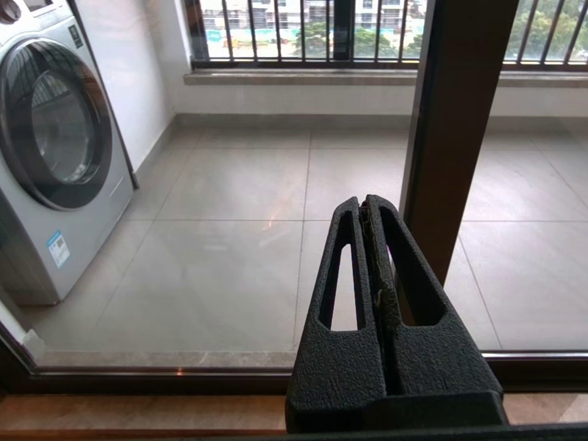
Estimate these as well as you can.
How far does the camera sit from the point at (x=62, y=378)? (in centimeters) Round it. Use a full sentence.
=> Seen from the camera, the point at (x=62, y=378) lies at a depth of 108 cm.
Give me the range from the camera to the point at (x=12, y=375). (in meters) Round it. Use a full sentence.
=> The range from the camera to the point at (x=12, y=375) is 1.08 m.
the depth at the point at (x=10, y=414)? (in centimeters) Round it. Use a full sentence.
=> From where the picture was taken, the point at (x=10, y=414) is about 106 cm away.
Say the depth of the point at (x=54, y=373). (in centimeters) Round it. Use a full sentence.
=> Measured from the camera, the point at (x=54, y=373) is 109 cm away.
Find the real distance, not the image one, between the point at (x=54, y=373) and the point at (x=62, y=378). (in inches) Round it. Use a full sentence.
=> The direct distance between the point at (x=54, y=373) and the point at (x=62, y=378) works out to 1 in.
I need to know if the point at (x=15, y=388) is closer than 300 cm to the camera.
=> yes
